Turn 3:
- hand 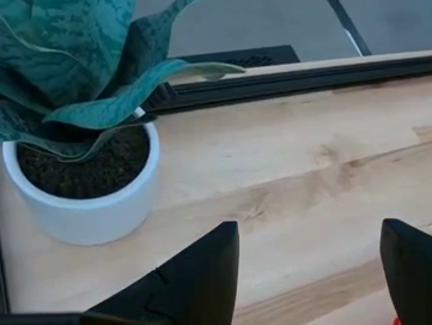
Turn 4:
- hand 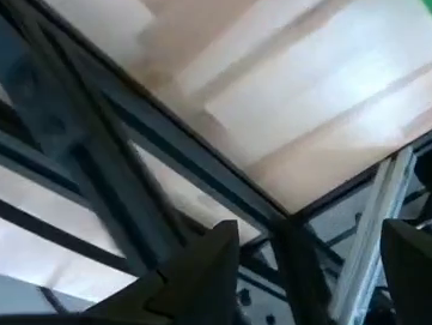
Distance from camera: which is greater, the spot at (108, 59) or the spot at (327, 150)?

the spot at (327, 150)

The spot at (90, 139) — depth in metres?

roughly 0.149m

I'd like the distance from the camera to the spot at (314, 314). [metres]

roughly 0.236m

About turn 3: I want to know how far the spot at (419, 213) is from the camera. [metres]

roughly 0.389m

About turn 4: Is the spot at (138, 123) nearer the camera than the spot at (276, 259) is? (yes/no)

yes

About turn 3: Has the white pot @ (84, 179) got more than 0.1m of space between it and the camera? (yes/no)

yes

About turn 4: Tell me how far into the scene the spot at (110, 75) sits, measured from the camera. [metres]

roughly 0.194m

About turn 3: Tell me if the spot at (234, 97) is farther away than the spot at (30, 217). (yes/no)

yes

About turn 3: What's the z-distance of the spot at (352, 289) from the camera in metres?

roughly 0.335m

